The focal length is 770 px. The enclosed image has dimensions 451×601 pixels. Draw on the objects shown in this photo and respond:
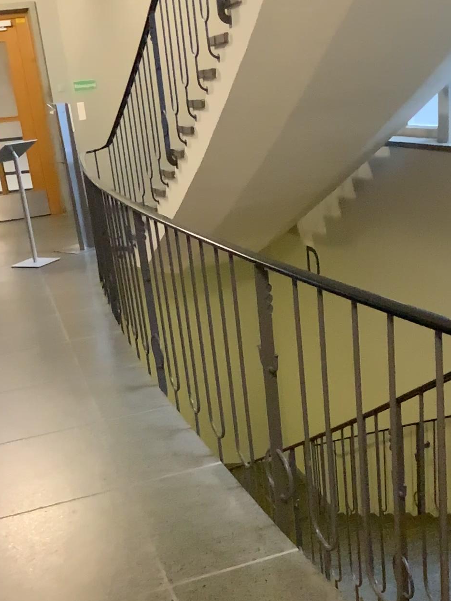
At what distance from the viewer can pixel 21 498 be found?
2867 millimetres

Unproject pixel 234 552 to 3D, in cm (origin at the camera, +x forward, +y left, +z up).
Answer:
(239, -3, -80)

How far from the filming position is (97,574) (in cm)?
235

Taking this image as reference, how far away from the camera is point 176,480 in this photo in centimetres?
288

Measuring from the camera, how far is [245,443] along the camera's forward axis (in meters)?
2.72

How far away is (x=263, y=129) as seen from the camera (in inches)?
189

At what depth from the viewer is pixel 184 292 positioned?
3.07 meters

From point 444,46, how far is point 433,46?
0.25 ft

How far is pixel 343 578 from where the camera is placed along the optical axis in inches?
137

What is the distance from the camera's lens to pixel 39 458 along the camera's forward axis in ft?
10.5

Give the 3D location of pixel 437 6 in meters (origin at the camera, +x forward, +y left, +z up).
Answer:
(3.83, -1.03, 1.43)

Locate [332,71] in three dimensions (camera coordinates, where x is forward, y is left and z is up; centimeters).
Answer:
(419, -57, 122)

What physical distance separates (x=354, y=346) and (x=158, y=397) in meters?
1.85

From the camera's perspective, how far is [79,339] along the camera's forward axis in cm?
471

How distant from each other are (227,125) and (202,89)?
0.26m
